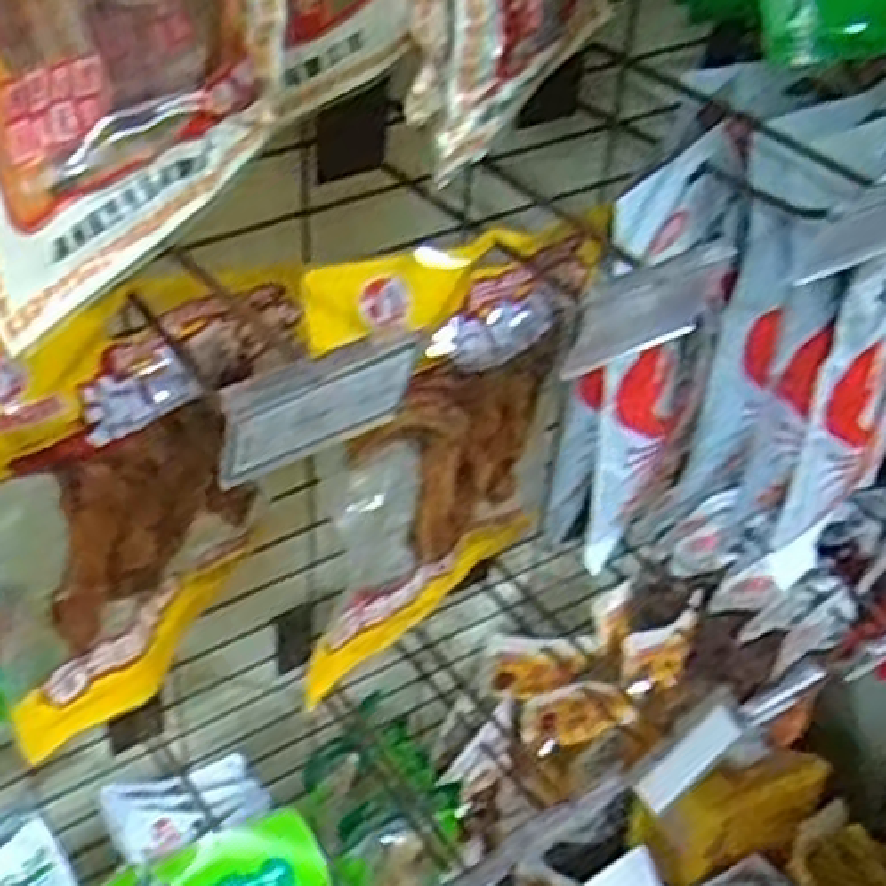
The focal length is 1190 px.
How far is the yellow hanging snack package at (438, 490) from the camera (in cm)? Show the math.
Endpoints: (608, 210), (309, 706)
True span ~ 26.6 cm
Span in pixels = sqrt((608 - 309)**2 + (706 - 210)**2) = 579 px
Distance from the camera = focal length * true span / span in pixels = 1190 * 26.6 / 579 = 54.7 cm
